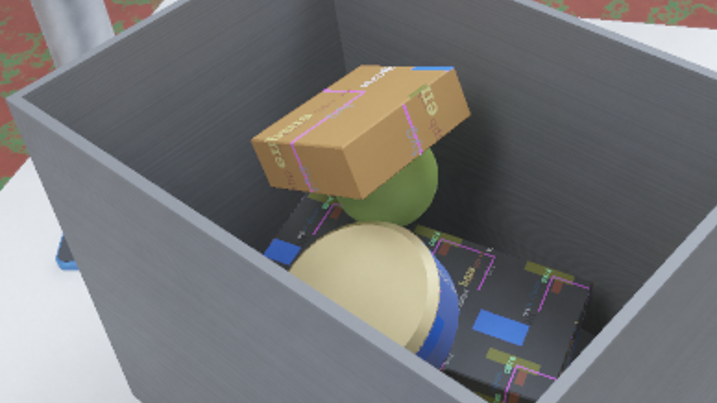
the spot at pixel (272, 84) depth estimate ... 63 centimeters
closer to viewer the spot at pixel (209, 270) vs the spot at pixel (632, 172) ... the spot at pixel (209, 270)
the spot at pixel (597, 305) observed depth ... 62 centimeters
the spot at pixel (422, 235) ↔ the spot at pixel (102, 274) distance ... 17 centimeters
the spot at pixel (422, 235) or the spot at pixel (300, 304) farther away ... the spot at pixel (422, 235)
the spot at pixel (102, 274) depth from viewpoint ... 56 centimeters
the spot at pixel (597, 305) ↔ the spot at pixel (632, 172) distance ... 12 centimeters
